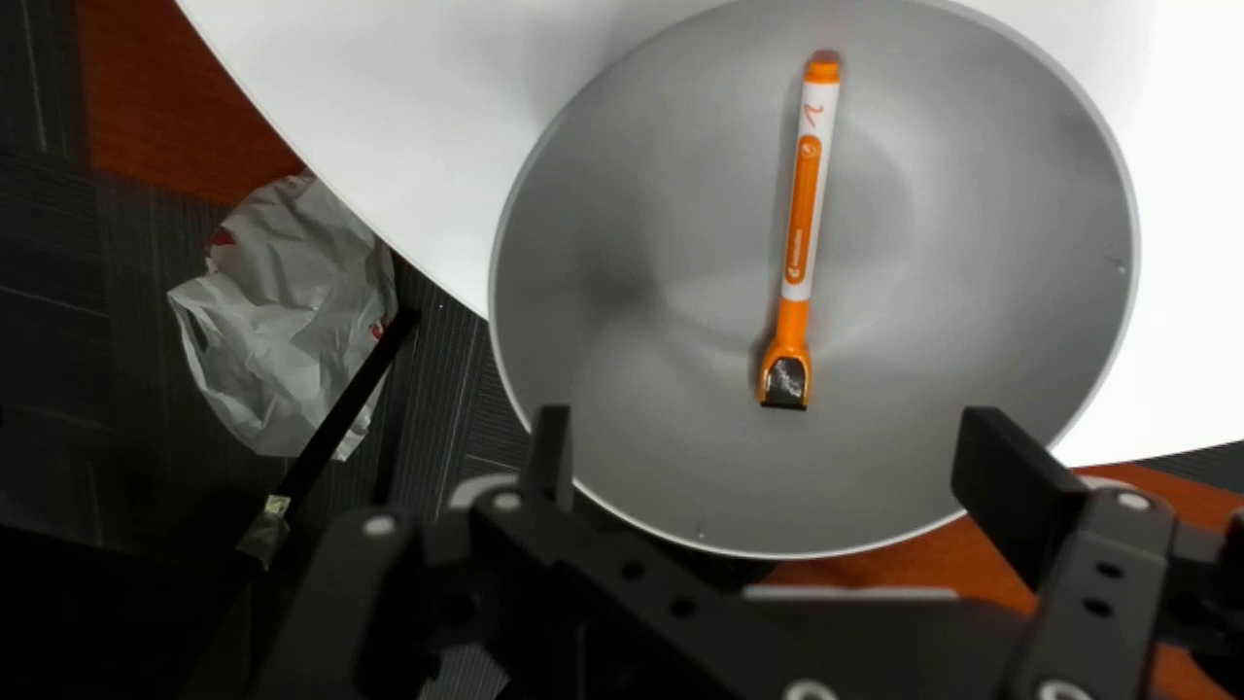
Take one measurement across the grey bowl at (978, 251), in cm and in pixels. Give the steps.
Real size ~ 16.9 cm
Edge pixels: (492, 279), (1131, 279)
Size in the image = 1131 - 492 = 639 px
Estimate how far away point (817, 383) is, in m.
0.268
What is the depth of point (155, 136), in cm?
101.4
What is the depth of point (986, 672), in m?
0.083
